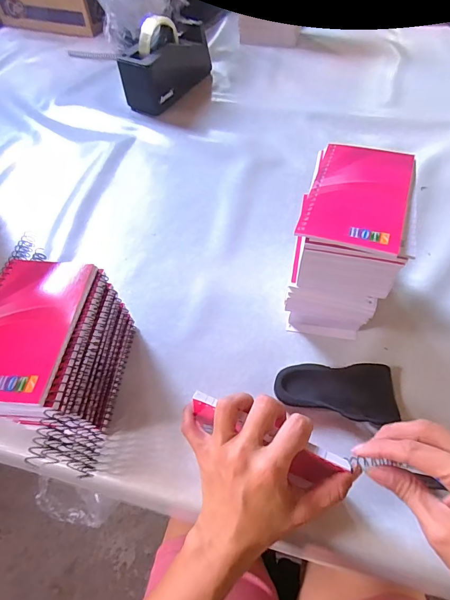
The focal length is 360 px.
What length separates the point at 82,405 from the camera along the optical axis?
31.4 centimetres

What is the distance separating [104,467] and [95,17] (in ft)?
3.230

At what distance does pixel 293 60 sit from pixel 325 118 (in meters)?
0.229

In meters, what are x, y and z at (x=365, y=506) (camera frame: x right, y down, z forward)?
(0.124, 0.182, 0.320)

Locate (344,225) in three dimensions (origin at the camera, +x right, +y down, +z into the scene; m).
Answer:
(0.098, -0.061, 0.297)

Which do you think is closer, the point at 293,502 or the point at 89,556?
the point at 293,502

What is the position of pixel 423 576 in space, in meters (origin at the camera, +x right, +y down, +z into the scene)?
(0.168, 0.234, 0.306)

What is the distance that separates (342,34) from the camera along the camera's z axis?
854 mm

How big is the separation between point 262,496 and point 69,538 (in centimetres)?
98.1

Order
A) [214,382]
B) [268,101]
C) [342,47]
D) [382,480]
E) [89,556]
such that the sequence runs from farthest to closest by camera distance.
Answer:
[89,556], [342,47], [268,101], [214,382], [382,480]

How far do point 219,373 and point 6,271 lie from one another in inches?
9.02

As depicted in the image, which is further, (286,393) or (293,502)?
(286,393)

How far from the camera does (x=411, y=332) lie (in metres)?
0.409

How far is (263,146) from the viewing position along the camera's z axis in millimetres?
622

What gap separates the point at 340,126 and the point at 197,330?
1.552 feet

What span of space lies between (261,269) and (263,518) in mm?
294

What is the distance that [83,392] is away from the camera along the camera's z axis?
0.314 metres

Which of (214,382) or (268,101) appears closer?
(214,382)

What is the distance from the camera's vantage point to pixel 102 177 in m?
0.577

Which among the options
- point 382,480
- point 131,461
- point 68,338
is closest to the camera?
point 382,480

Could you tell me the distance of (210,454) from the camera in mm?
287

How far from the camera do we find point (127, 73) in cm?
64.5

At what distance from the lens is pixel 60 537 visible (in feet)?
3.217
